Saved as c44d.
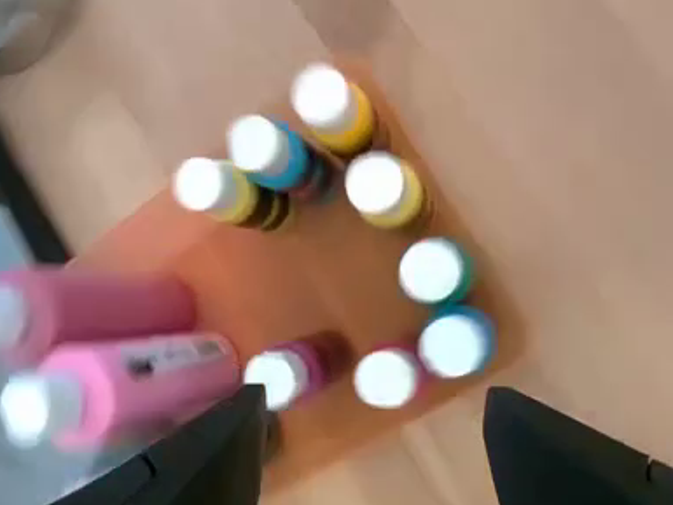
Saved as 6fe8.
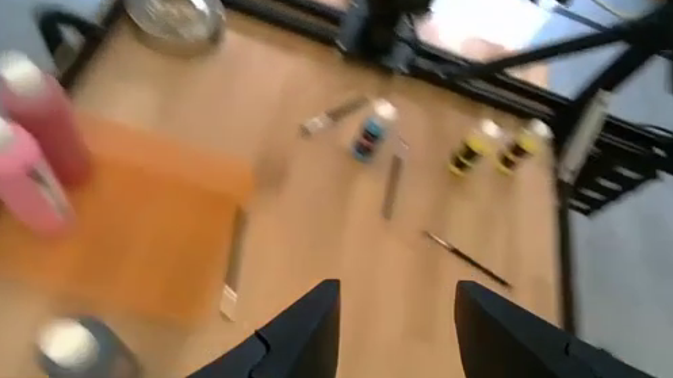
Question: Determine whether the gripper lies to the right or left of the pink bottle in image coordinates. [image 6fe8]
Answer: right

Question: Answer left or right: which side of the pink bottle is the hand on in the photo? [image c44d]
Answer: right

